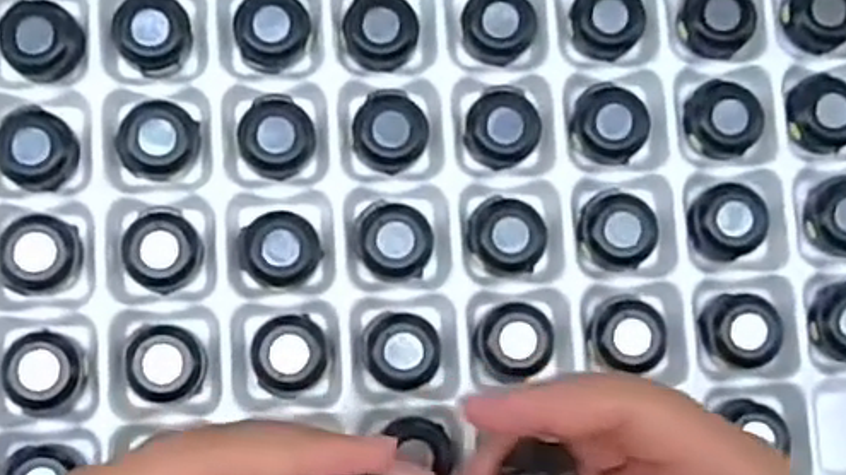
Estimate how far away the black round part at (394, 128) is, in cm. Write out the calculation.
Endpoints: (390, 92), (390, 173)
True size: about 3.1 cm
Size in the image = 173 - 92 = 81 px
Focal length: about 1000 px
Distance from the camera = focal length * true size / size in the image = 1000 * 3.1 / 81 = 38.3 cm
